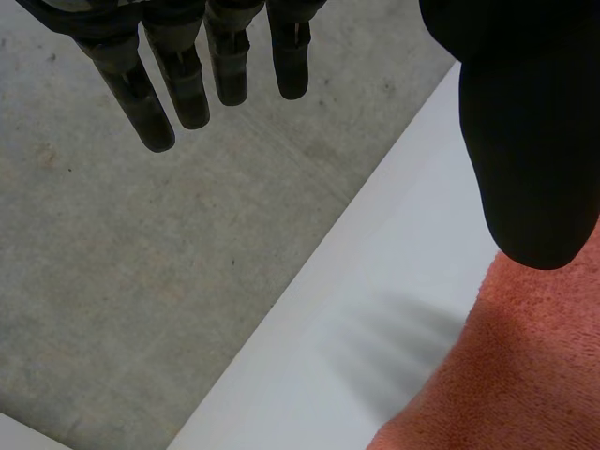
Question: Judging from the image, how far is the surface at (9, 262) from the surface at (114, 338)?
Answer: 18.1 cm

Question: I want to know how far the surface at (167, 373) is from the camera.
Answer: 58.4 cm

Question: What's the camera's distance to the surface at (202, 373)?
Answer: 60.0 cm

